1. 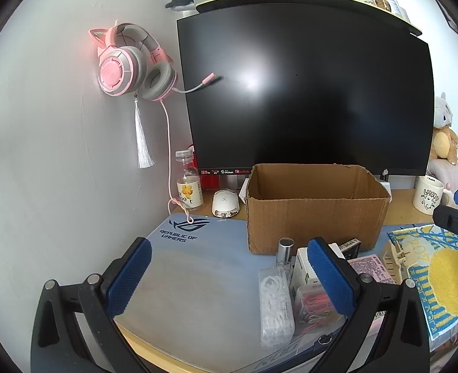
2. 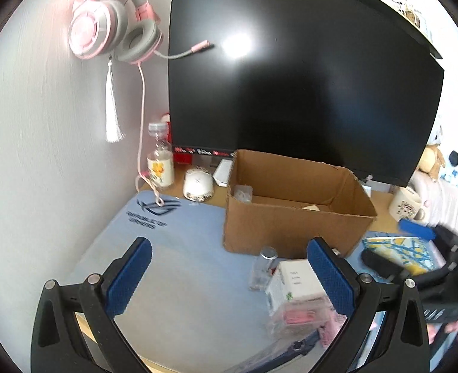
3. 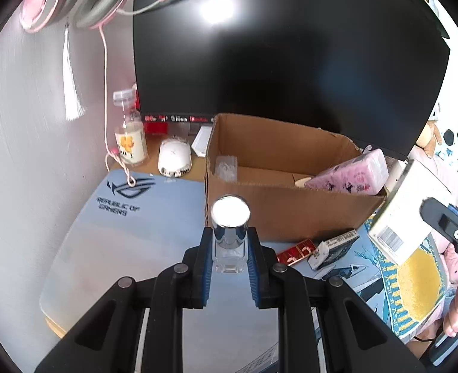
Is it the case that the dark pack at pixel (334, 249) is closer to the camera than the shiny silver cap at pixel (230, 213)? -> No.
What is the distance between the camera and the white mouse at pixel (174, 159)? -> Roughly 31 cm.
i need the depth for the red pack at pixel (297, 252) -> Roughly 20 cm.
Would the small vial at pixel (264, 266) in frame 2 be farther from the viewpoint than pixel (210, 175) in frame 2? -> No.
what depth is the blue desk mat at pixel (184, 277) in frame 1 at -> Roughly 25 cm.
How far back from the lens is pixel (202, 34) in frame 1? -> Roughly 27 cm.
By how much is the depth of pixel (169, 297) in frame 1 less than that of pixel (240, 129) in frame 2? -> 10 cm.
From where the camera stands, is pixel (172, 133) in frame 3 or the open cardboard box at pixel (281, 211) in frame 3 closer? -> The open cardboard box at pixel (281, 211) in frame 3.
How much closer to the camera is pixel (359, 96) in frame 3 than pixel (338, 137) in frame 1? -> 9 cm.
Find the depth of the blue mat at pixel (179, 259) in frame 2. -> Roughly 25 cm.
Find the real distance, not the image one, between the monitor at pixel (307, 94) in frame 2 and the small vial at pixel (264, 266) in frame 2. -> Roughly 27 cm.
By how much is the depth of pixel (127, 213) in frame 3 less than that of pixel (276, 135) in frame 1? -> 10 cm.
